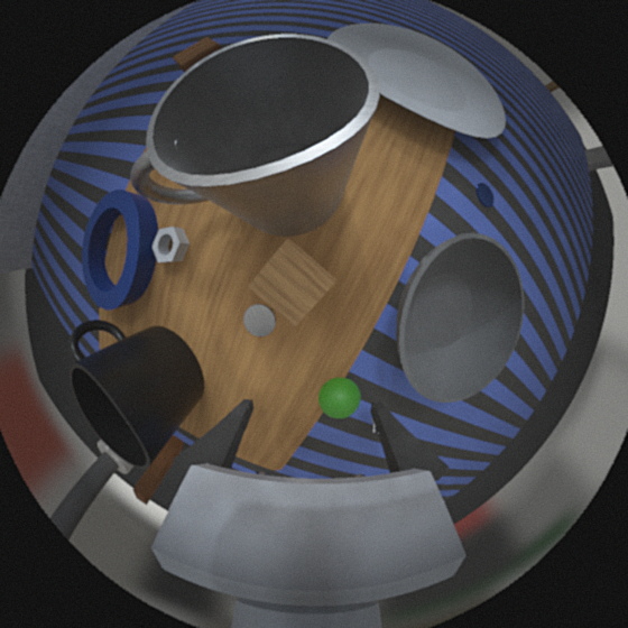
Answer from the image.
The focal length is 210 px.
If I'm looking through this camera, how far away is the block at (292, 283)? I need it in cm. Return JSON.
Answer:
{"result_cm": 10.6}
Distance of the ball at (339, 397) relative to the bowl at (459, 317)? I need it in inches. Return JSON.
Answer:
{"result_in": 4.5}
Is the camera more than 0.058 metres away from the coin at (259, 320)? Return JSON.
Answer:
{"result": true}
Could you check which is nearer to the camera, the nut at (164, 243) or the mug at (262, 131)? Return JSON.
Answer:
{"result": "mug"}
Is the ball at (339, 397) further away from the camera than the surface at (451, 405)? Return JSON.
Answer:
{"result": false}
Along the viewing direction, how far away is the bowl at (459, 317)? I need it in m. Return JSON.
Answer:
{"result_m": 0.139}
